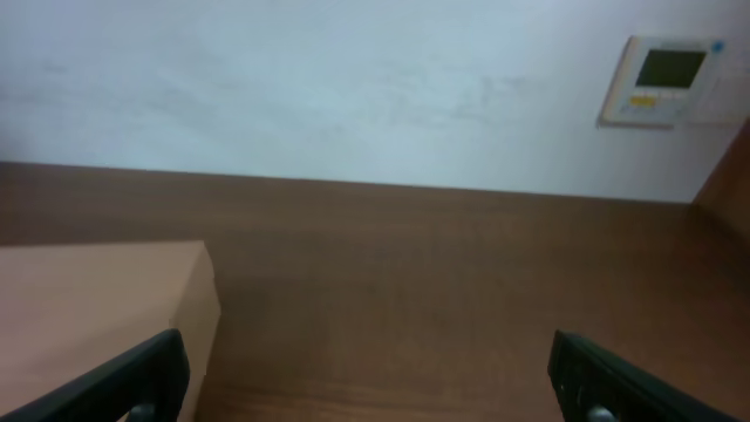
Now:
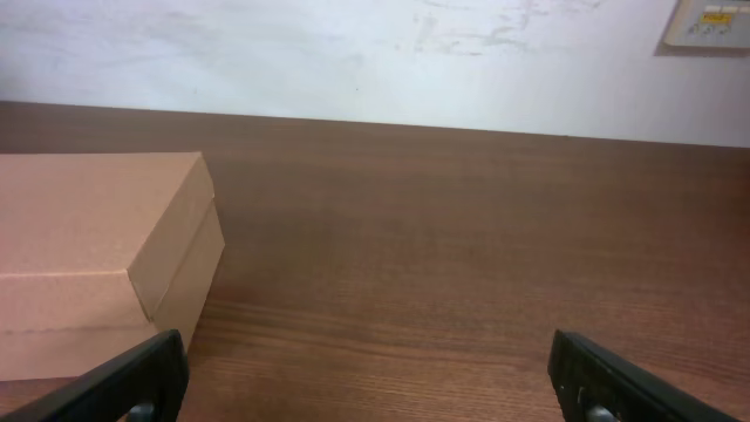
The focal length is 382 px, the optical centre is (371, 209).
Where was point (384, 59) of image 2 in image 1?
[362, 128]
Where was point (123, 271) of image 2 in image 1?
hidden
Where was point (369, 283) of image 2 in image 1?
[350, 348]
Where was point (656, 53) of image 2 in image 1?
[596, 125]
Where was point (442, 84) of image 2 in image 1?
[414, 150]
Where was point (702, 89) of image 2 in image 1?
[636, 155]
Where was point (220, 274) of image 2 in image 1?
[221, 344]
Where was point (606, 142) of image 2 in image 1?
[559, 199]
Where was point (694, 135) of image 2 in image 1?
[633, 192]
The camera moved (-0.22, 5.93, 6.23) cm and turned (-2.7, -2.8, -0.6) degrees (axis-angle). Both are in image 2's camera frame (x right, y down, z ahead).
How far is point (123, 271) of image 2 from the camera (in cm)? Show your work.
Same point in image 1: hidden, so can't triangulate
Depth ≈ 19.3 cm
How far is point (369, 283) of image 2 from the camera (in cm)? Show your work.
Same point in image 1: (350, 348)
Lens distortion: small
With the camera's turn undone = (350, 348) rotated by (2.7, 2.8, 0.6) degrees = (368, 328)
Shift in y = 328 - 283 = 45 px
Pixels from centre = 328 - 209 = 119 px
Depth = (focal length × move down - pixels from centre × move ahead) / shift = (382 × 5.93 - 119 × 6.23) / 45 = (2265.26 - 741.37) / 45 = 1523.89 / 45 = 33.9 cm
